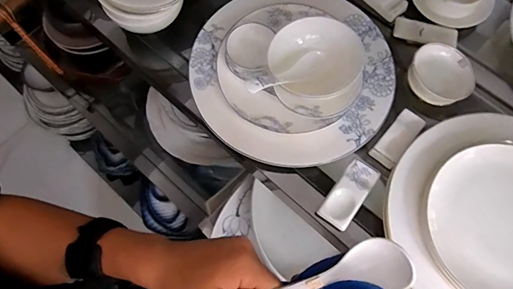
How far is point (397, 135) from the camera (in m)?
0.469
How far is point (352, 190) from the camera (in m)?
0.452
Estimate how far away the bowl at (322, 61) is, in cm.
46.7
